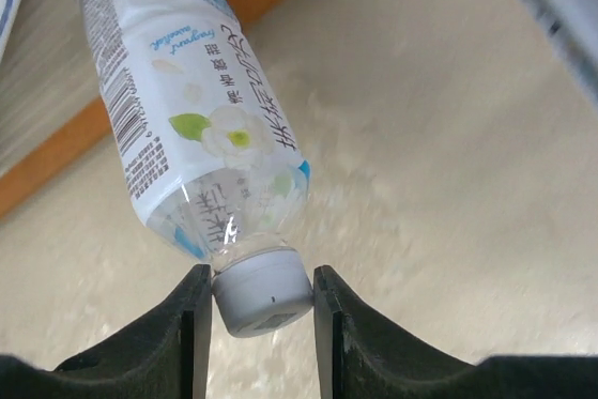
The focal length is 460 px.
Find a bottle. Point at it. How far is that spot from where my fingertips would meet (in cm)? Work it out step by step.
Where the fingertips would meet: at (264, 274), depth ≈ 15.0 cm
Bottle: at (182, 102), depth ≈ 14.5 cm
Ahead = object depth - fingertip depth = 14.5 - 15.0 = -0.5 cm
Right of the fingertips ≈ -2.6 cm
Down from the fingertips ≈ -5.4 cm
Straight-line distance = √(ahead² + right² + down²) = √((-0.5)² + (-2.6)² + (-5.4)²) = 6.0 cm
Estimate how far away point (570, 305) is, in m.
0.223
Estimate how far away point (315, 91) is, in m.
0.257
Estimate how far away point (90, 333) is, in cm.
31.5
